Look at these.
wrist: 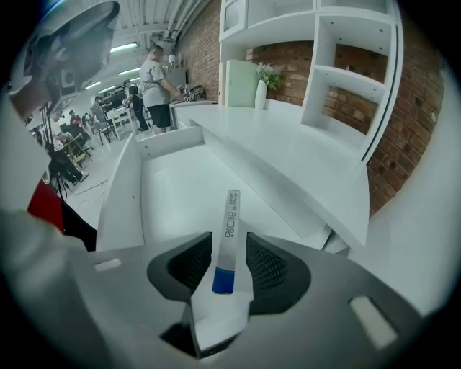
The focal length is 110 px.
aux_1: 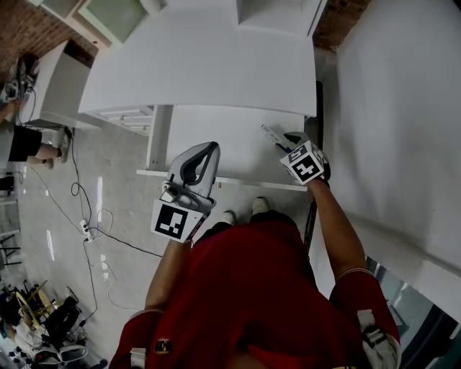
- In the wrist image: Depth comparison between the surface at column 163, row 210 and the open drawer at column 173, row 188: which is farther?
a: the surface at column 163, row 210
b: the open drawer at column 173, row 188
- b
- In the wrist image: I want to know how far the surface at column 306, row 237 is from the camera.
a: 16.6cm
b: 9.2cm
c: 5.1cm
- a
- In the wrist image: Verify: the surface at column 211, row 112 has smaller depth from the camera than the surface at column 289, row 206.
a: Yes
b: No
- b
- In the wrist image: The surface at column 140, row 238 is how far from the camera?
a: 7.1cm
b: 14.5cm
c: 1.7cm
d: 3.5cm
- b
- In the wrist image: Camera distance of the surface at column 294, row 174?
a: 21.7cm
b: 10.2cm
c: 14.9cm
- c
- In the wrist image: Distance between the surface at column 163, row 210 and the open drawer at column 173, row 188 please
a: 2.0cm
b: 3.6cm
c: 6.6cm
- c
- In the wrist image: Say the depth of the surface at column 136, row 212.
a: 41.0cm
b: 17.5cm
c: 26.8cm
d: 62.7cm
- b
